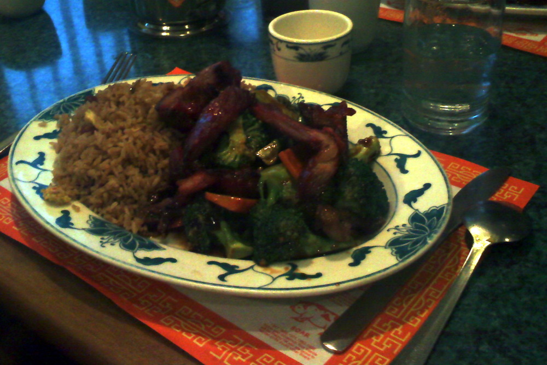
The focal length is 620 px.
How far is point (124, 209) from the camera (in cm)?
43.0
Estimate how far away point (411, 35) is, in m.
0.533
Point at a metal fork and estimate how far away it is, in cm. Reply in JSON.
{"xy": [120, 67], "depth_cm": 61.0}
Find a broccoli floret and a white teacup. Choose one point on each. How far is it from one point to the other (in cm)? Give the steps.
Broccoli floret: pixel (285, 236), depth ≈ 38.5 cm
White teacup: pixel (312, 49), depth ≈ 53.5 cm
Difference in the image plane ≈ 15.0 cm
Depth difference = 53.5 − 38.5 = 15.0 cm
Total distance = √(difference in the image plane² + depth difference²) = √(15.0² + 15.0²) = 21.2 cm
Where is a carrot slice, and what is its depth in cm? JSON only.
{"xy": [231, 202], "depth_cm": 41.8}
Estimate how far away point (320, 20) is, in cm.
58.2
